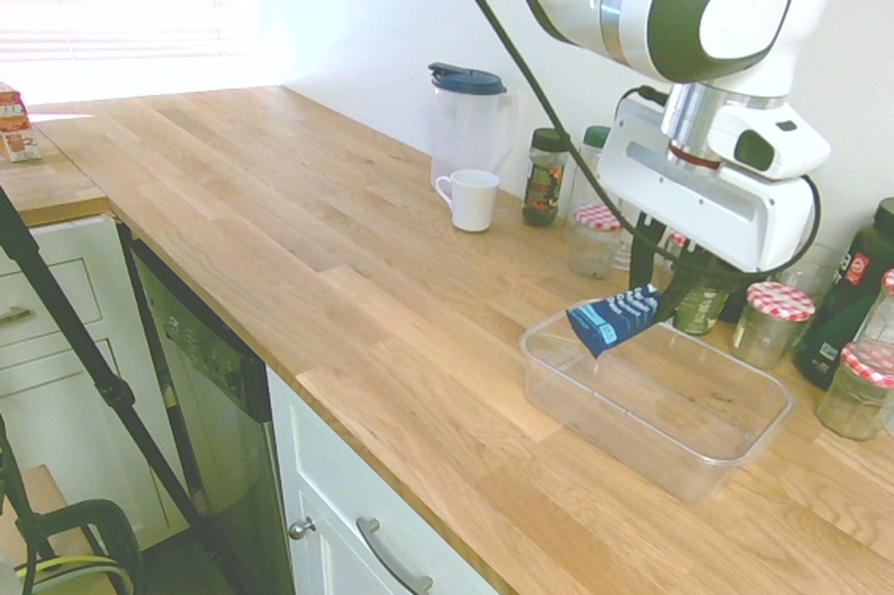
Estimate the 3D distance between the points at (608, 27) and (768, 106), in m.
0.141
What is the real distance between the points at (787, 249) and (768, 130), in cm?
9.3
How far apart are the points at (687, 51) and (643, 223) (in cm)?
20.7
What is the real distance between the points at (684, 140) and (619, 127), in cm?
9.5
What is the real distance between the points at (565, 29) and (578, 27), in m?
0.021
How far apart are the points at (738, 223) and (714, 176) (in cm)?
4.4
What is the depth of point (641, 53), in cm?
39.6
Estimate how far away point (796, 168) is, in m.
0.445
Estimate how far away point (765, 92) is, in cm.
45.5
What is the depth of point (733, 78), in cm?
44.3
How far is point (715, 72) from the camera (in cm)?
40.7
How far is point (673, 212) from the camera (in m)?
0.540
